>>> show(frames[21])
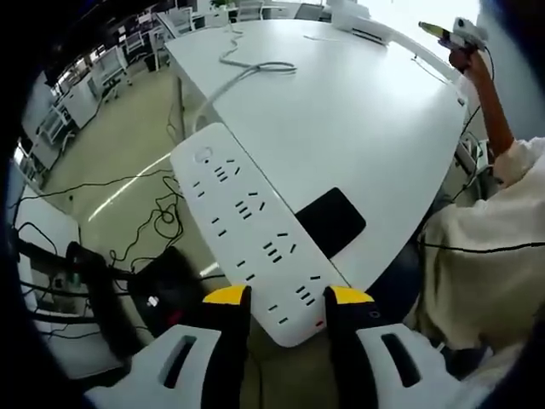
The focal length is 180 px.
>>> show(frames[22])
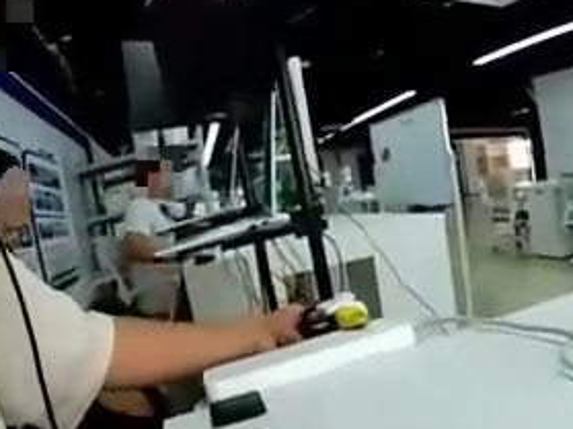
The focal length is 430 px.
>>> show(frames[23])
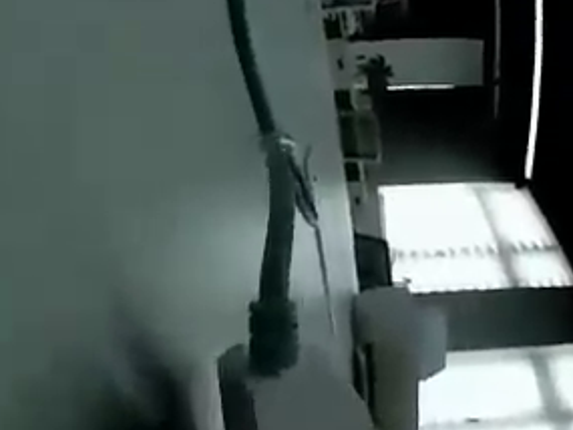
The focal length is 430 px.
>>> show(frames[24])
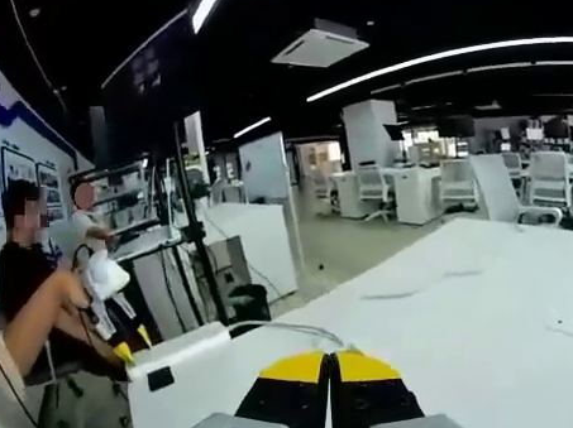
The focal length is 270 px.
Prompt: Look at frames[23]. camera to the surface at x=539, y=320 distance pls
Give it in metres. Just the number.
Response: 2.843

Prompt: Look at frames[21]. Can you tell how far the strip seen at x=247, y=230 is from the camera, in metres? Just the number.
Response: 0.138

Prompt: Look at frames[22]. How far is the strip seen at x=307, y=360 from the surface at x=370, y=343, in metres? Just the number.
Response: 0.069

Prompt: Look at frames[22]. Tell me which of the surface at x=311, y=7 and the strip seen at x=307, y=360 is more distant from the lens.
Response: surface at x=311, y=7

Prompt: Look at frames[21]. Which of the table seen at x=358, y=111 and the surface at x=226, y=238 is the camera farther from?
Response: table seen at x=358, y=111

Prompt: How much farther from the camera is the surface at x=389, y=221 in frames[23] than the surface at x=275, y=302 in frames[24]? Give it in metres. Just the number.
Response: 2.098

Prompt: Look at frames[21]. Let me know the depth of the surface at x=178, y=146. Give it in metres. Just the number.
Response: 0.169

